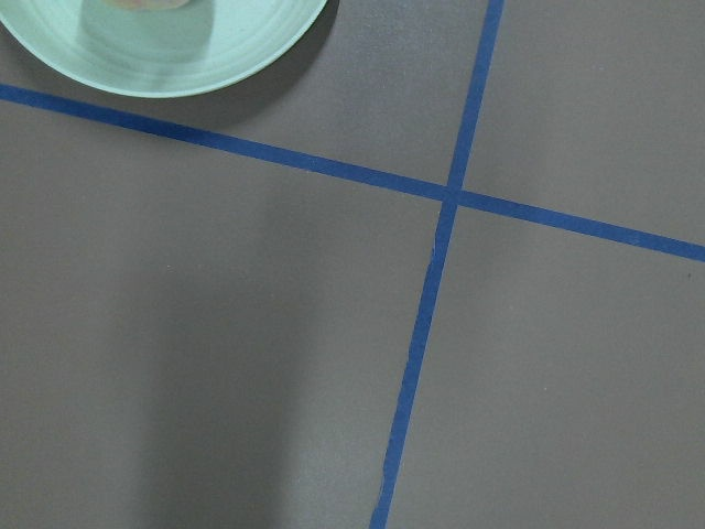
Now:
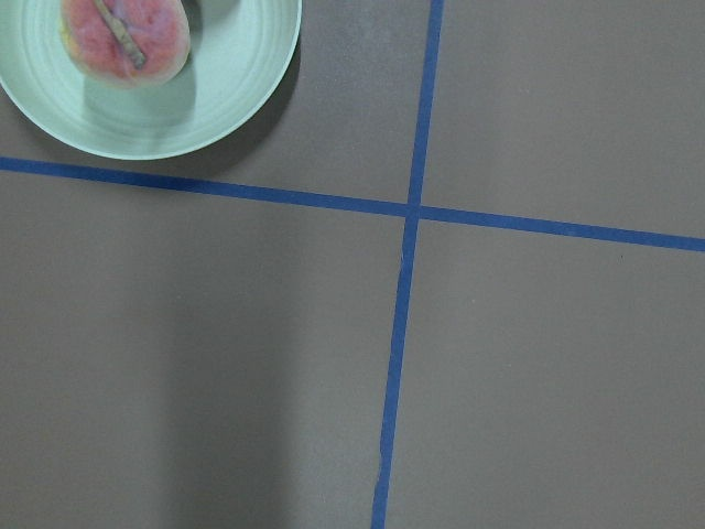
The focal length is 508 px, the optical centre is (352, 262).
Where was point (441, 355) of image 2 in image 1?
[466, 367]
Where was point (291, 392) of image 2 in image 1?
[286, 392]
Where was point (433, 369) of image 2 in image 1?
[455, 383]
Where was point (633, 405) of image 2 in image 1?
[683, 449]
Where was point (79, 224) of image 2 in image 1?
[60, 167]
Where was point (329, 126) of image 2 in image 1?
[365, 84]
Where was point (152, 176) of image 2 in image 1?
[151, 121]
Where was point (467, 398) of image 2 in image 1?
[491, 421]
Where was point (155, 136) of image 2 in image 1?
[160, 72]
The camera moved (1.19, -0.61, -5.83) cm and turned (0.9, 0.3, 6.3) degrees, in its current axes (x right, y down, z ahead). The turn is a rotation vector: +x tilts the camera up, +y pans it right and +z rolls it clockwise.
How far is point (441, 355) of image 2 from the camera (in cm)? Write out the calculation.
Same point in image 1: (466, 367)
Lens distortion: small
Corrected for the turn = (466, 367) rotated by (-0.9, -0.3, -6.3) degrees = (475, 362)
Parallax in x = 475 - 441 = 34 px
Pixels from centre = 475 - 352 = 123 px
Depth = (focal length · move right - pixels from centre · move ahead) / parallax = (508 · 1.19 - 123 · (-5.83)) / 34 = (604.52 - (-717.09)) / 34 = 1321.61 / 34 = 38.9 cm
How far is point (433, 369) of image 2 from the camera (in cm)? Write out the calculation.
Same point in image 1: (455, 383)
Lens distortion: small
Corrected for the turn = (455, 383) rotated by (-0.9, -0.3, -6.3) degrees = (466, 379)
Parallax in x = 466 - 433 = 33 px
Pixels from centre = 466 - 352 = 114 px
Depth = (focal length · move right - pixels from centre · move ahead) / parallax = (508 · 1.19 - 114 · (-5.83)) / 33 = (604.52 - (-664.62)) / 33 = 1269.14 / 33 = 38.5 cm
